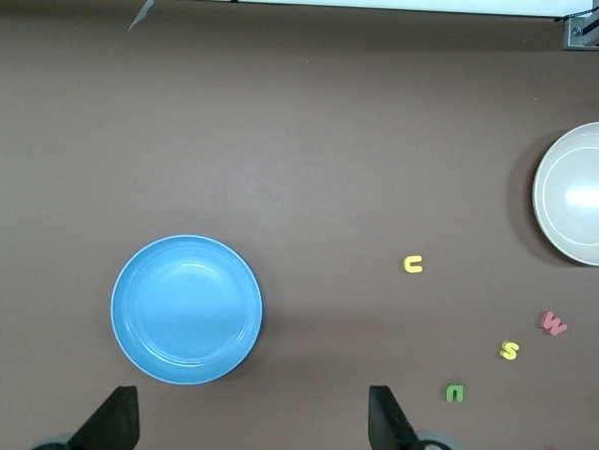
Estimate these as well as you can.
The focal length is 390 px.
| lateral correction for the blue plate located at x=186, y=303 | left |
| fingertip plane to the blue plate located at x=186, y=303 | 36cm |
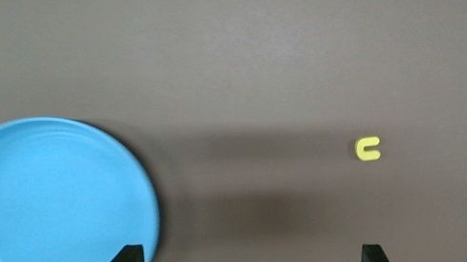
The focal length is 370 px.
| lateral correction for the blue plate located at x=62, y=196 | left |
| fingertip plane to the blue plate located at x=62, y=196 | 19cm |
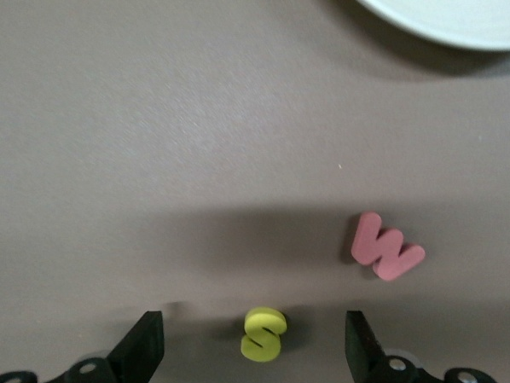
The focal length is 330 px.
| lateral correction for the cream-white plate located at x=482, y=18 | right |
